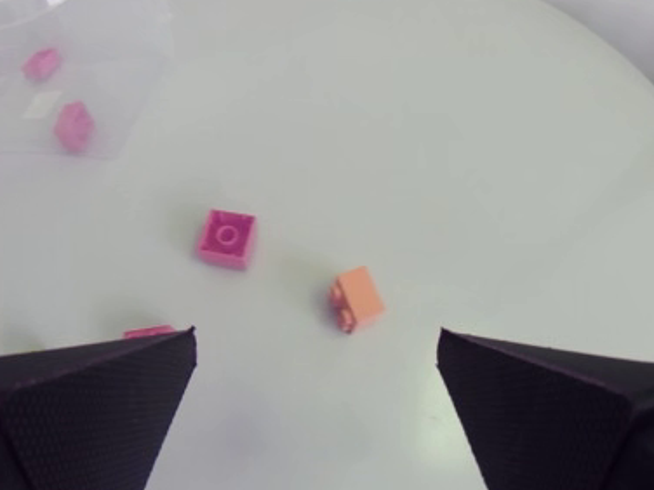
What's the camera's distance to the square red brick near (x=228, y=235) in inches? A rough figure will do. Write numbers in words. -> Ten inches.
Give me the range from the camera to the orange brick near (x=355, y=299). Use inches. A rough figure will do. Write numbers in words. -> Nine inches.
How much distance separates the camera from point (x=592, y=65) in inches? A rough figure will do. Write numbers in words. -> Sixteen inches.
